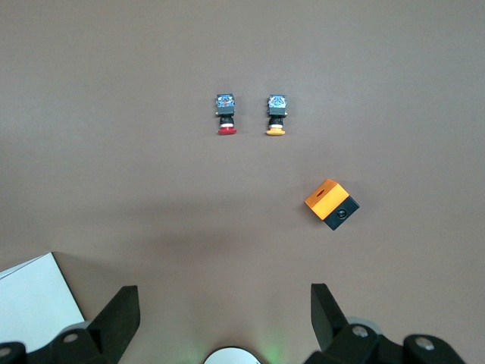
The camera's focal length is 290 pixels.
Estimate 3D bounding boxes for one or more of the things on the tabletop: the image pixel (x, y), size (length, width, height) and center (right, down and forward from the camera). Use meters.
orange and black block: [330, 202], [0.074, 0.072, 0.077], [0.178, 0.041, 0.603] m
orange and black block: [276, 111], [0.080, 0.038, 0.025], [0.069, -0.136, 0.605] m

